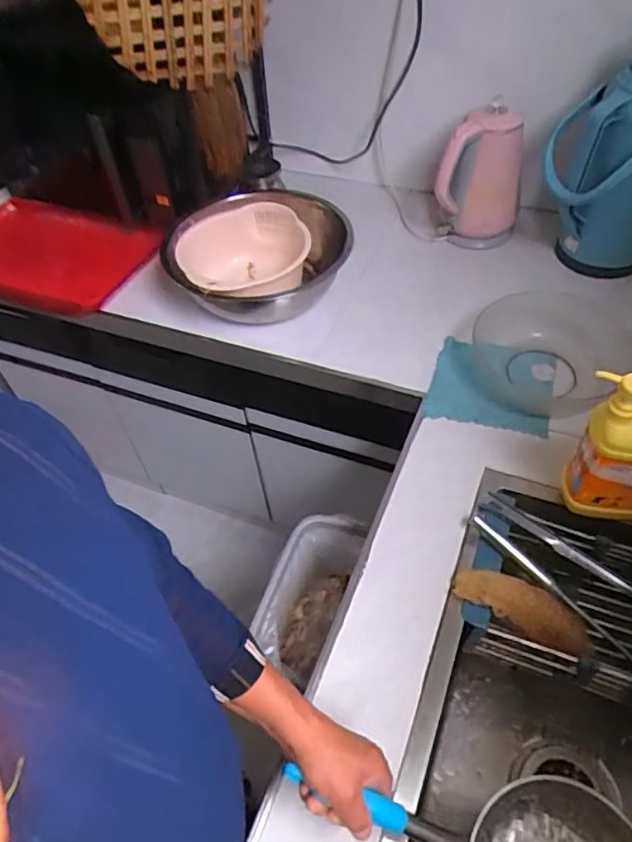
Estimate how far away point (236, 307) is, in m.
1.020
